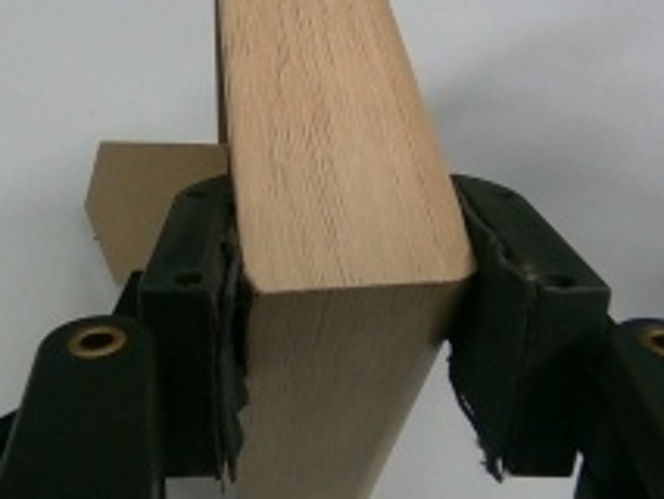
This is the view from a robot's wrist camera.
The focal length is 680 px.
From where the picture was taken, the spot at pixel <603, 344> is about 6.7 cm away.
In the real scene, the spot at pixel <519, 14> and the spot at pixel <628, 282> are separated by 17.8 cm, point to point.
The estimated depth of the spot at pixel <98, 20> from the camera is 29.3 cm.
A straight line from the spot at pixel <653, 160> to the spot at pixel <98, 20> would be 25.5 cm long.
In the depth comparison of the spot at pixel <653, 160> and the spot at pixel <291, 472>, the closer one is the spot at pixel <291, 472>.
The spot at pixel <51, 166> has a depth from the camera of 23.4 cm.
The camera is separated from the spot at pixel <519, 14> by 36.7 cm.
